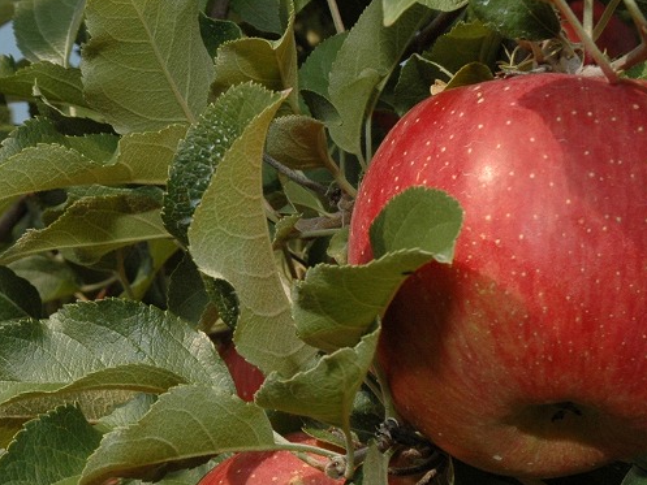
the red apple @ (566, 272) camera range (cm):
42.0
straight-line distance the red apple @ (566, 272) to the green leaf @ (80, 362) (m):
0.118
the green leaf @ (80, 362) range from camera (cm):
47.8
